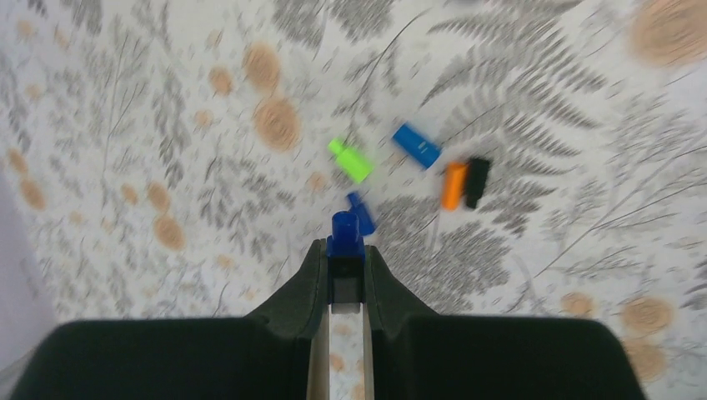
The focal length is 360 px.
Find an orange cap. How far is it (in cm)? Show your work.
Position in the image: (455, 175)
Endpoints: (449, 209), (458, 162)
Span in pixels = sqrt((458 - 449)^2 + (209 - 162)^2) = 48 px
True span ≈ 3.1 cm
Depth = focal length * true span / span in pixels = 360 * 3.1 / 48 = 23.2 cm
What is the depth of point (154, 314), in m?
0.43
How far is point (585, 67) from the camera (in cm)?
19.1
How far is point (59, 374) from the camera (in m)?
0.03
